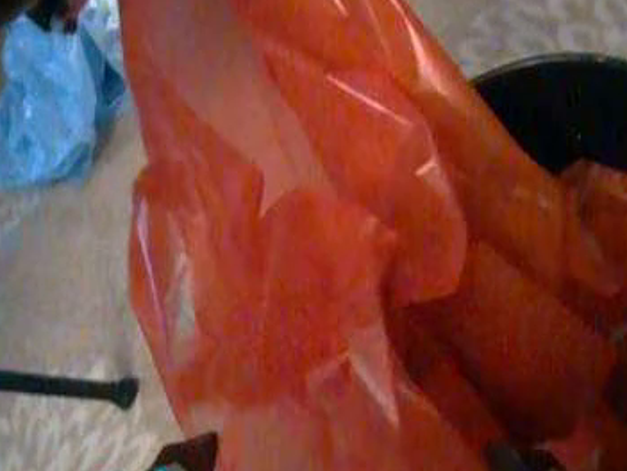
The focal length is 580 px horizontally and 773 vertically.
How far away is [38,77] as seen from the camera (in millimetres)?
1077

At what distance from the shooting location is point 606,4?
0.708m

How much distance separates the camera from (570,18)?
0.725 meters

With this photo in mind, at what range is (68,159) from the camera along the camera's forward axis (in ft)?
3.432

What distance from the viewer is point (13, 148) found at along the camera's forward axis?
1106mm

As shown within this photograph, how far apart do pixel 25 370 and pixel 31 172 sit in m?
0.321

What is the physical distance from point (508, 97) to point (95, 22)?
0.842 meters

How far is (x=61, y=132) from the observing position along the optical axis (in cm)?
105.2

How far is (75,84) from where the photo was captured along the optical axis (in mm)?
1039

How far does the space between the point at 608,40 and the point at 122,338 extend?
693 millimetres

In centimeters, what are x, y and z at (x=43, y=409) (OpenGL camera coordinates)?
(-38.5, -18.7, -82.3)

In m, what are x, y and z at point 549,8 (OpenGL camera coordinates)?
(0.301, 0.217, -0.746)

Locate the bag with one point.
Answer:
(309, 232)

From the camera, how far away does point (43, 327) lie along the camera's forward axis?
36.18 inches
